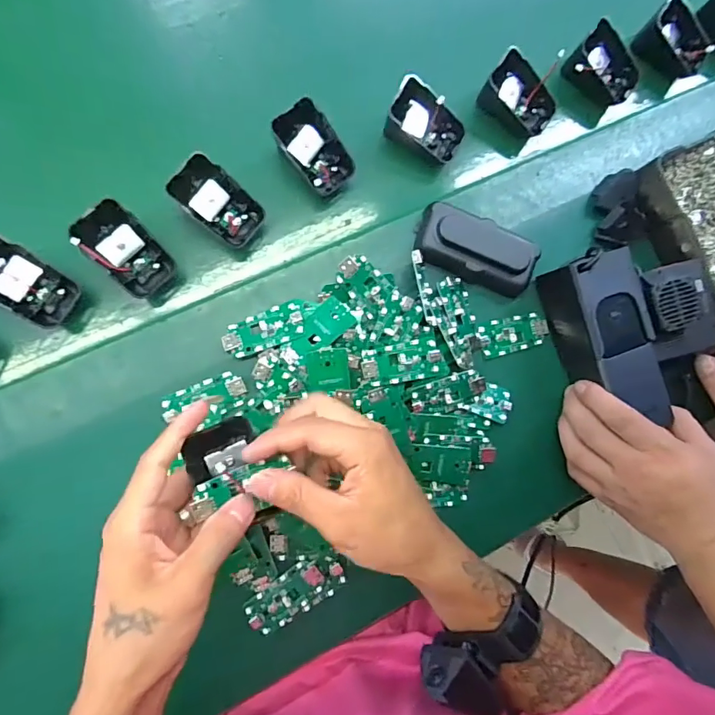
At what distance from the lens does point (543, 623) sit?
0.322 metres

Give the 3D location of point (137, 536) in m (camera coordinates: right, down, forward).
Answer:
(-0.118, 0.097, 0.260)

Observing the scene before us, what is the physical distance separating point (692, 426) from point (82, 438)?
495mm

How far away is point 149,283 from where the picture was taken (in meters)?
0.385

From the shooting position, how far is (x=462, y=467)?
0.396 metres

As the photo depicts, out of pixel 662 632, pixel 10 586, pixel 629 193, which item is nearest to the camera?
pixel 10 586

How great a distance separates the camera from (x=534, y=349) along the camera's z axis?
0.420 metres

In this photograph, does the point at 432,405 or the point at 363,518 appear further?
the point at 432,405

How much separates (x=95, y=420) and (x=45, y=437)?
0.121ft

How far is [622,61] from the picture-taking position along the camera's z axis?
1.460 feet

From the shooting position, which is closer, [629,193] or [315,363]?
[315,363]

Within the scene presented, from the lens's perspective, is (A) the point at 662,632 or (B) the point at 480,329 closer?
(B) the point at 480,329

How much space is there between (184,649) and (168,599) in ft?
0.107

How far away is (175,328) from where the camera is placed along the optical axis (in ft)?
1.253

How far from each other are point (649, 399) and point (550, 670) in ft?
0.726

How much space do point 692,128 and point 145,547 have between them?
58.9 centimetres

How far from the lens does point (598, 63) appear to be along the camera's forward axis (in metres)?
0.443

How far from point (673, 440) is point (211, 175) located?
0.411m

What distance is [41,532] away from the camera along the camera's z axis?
37.8 centimetres

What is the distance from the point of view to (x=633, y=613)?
0.781m

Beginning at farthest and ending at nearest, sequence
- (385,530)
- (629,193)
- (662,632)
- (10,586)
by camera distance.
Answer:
(662,632) → (629,193) → (10,586) → (385,530)

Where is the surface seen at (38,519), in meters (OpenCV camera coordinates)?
(-0.245, 0.125, 0.376)

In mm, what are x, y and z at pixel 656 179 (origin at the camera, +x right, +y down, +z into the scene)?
(266, -157, 412)
